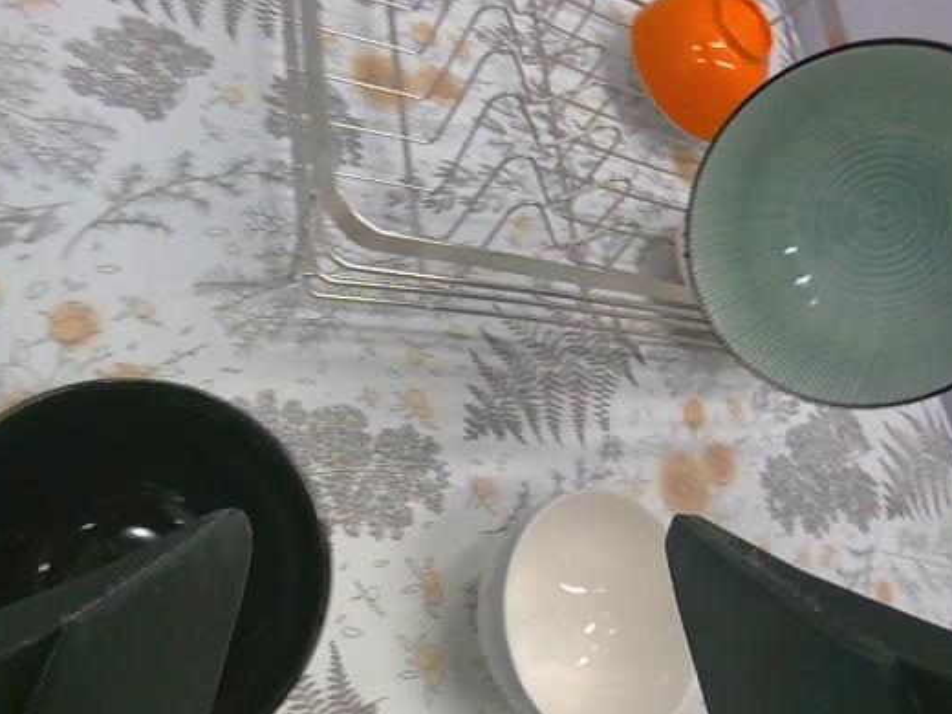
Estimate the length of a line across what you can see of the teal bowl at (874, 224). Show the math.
True span ≈ 11.2 cm
Edges: (874, 41), (874, 405)
Apparent span = 405 − 41 = 364 px
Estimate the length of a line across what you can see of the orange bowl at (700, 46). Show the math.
True span ≈ 9.3 cm
Edges: (638, 68), (768, 68)
Apparent span = 768 − 638 = 130 px
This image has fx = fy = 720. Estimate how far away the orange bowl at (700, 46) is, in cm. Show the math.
Depth = focal length × true span / apparent span = 720 × 9.3 / 130 = 51.5 cm
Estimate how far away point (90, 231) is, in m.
0.322
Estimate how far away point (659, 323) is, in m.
0.496
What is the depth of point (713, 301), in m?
0.271
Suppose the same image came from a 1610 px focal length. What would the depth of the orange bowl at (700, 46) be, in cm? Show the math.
Depth = focal length × true span / apparent span = 1610 × 9.3 / 130 = 115.2 cm
